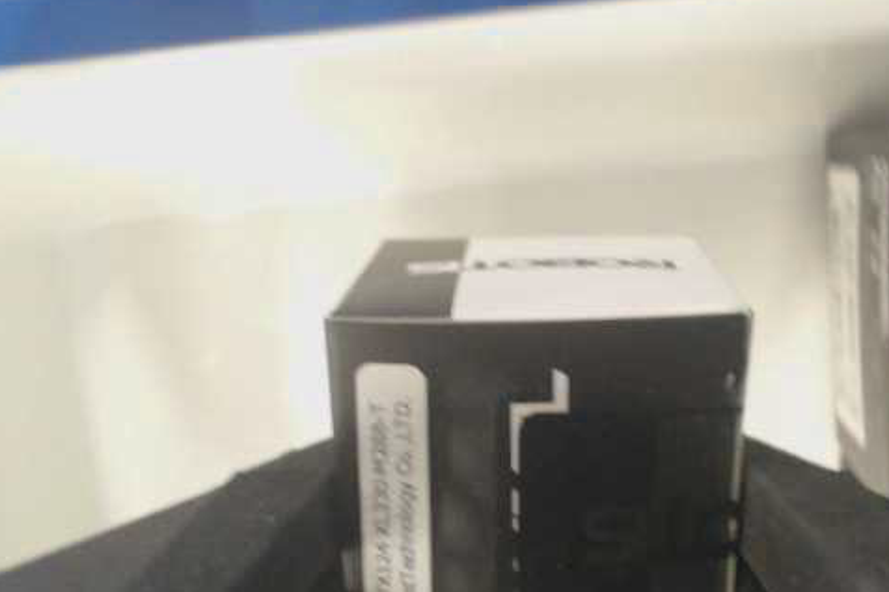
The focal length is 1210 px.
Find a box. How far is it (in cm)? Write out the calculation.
Position in the image: (537, 393)
Opposite edges: (341, 505), (737, 505)
Size in the image = 737 - 341 = 396 px
Physical size ≈ 4.3 cm
Depth = focal length × physical size / size in the image = 1210 × 4.3 / 396 = 13.1 cm
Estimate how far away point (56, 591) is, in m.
0.09
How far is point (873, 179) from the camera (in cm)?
16.7
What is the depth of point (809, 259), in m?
0.21
